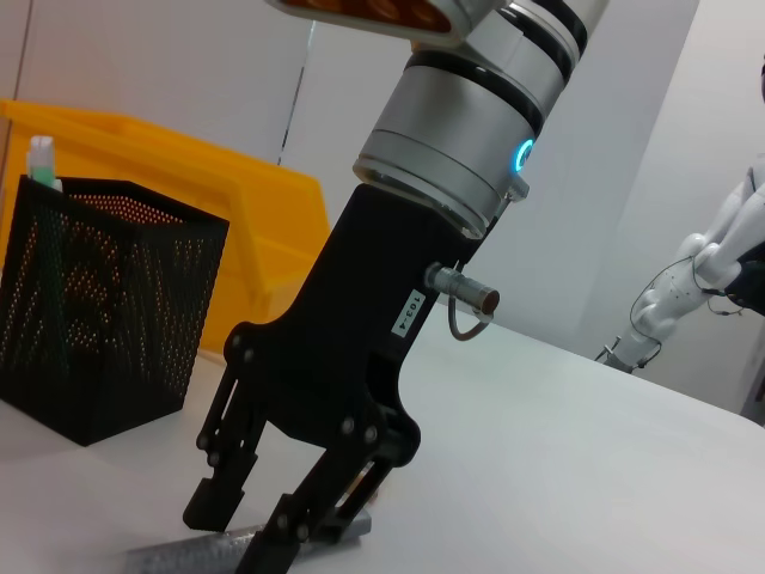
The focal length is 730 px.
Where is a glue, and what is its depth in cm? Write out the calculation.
Location: (42, 162)
Endpoints: (44, 136), (44, 184)
Size in the image = 184 - 136 = 48 px
Actual size: about 2.2 cm
Depth = focal length * actual size / size in the image = 730 * 2.2 / 48 = 33.5 cm
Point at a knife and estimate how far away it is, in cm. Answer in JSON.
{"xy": [181, 556], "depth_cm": 26.7}
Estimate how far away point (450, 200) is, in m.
0.25
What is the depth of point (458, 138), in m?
0.25
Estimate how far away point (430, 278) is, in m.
0.25
